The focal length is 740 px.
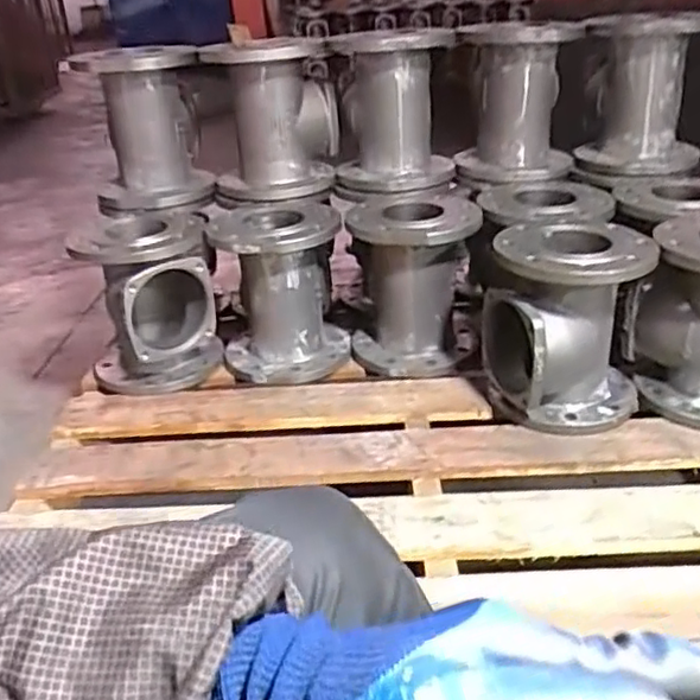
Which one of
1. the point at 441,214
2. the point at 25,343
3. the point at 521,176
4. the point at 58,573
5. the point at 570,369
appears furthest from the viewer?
the point at 25,343

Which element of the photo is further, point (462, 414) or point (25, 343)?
point (25, 343)

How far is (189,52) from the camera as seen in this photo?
3.867 ft

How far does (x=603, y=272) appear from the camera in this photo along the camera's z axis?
3.058ft

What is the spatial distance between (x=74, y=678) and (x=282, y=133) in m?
1.075

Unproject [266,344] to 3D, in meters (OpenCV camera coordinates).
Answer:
(-0.138, -0.009, 1.220)

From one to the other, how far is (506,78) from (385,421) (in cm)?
59.8

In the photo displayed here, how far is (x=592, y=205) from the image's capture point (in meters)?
1.128

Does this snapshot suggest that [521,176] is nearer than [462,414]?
No

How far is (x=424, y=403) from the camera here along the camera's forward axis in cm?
114.3

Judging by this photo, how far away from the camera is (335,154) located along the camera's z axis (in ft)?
4.407

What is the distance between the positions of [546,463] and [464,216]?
0.376 meters

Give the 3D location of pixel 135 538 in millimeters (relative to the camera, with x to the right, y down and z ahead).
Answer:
(-83, 73, 287)

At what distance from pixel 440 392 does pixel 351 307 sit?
30.3cm

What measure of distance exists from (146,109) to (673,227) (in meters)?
0.846

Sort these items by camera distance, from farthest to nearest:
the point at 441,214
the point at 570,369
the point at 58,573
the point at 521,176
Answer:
the point at 521,176, the point at 441,214, the point at 570,369, the point at 58,573

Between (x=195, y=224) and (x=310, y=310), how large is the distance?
0.753 feet

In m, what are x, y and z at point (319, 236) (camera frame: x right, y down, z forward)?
(-0.045, -0.167, 1.093)

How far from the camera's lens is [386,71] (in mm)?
1190

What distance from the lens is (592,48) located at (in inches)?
50.88

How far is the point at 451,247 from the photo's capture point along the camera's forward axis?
1.145 metres

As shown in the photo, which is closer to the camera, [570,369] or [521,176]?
[570,369]

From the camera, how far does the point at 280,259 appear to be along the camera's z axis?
1.126 meters
